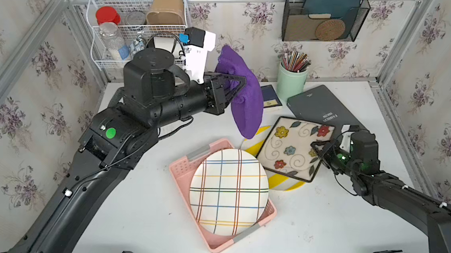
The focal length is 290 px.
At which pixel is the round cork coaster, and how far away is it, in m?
(328, 29), 0.996 m
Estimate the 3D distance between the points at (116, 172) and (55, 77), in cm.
72.4
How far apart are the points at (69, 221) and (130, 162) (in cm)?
10.2
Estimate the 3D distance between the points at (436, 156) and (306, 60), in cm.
53.8
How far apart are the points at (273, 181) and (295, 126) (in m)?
0.20
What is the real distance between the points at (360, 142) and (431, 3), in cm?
62.3
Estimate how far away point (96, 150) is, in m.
0.39
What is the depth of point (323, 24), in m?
0.98
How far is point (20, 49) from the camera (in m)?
0.76
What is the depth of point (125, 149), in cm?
38.9
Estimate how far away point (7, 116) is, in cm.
74.8
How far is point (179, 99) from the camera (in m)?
0.46
